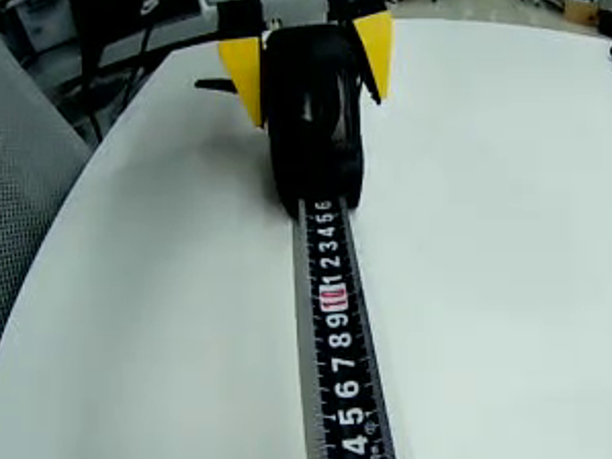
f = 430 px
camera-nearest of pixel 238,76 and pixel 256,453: pixel 256,453
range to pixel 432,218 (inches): 8
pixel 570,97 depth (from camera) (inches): 13
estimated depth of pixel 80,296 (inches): 8
